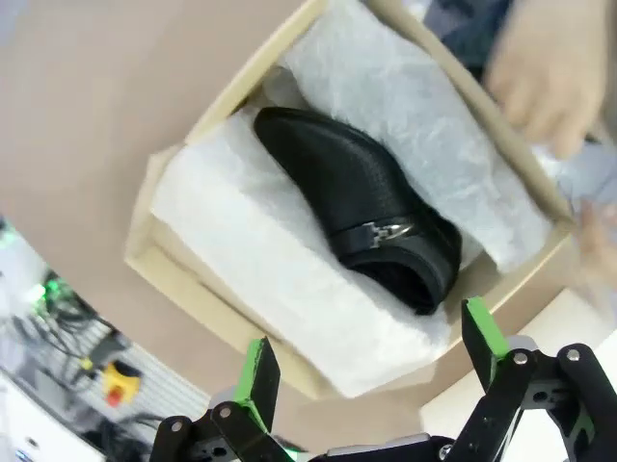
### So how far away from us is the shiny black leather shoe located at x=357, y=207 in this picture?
32.8 centimetres

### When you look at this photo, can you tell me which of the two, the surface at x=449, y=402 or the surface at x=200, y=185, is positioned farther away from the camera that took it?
the surface at x=449, y=402

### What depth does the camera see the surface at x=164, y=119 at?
38.3 centimetres

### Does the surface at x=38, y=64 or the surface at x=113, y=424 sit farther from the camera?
the surface at x=113, y=424

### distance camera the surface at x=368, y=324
34.7 centimetres

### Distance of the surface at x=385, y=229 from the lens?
32.6 centimetres

